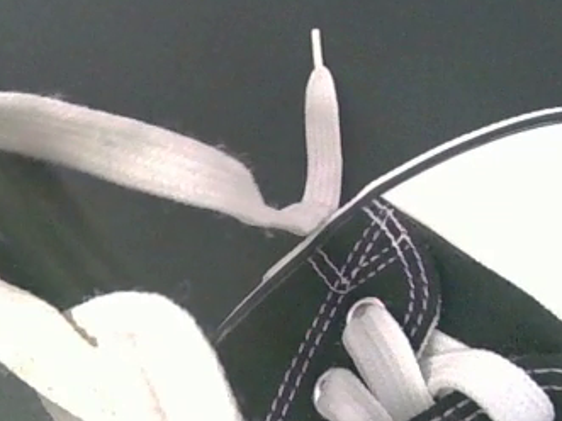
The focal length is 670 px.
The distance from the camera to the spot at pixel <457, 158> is 16 cm.
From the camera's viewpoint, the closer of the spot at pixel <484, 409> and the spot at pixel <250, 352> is the spot at pixel <484, 409>.
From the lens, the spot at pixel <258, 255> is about 20 cm away.
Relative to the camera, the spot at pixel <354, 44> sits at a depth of 23 cm.
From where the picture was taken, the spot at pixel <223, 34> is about 25 cm away.
